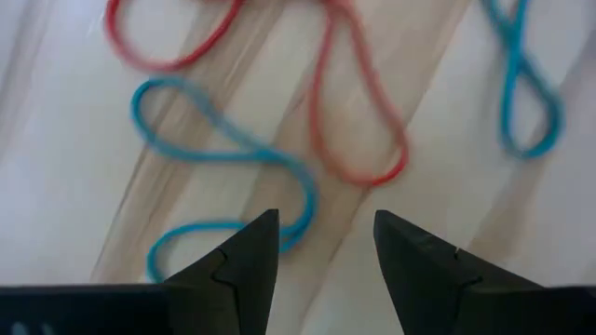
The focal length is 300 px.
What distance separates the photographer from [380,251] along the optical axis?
0.327 feet

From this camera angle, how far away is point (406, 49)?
109 millimetres

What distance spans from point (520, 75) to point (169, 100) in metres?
0.130

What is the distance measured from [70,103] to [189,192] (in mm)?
55

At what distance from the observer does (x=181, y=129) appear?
11.3 cm

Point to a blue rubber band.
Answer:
(222, 156)

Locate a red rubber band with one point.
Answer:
[358,130]

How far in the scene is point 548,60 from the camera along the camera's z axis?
4.27 inches

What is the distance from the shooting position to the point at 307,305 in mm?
123

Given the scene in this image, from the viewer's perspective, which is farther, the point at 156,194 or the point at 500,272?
the point at 156,194

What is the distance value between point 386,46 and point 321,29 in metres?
0.024

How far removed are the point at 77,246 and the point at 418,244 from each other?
128 mm

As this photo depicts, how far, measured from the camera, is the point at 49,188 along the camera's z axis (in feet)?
0.383

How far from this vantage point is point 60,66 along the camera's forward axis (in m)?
0.110

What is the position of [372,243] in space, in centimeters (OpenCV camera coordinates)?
(2.8, 2.9, 11.9)

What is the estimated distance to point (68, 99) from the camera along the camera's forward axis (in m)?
0.112

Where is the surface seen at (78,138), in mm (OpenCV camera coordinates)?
(-85, -12, 114)
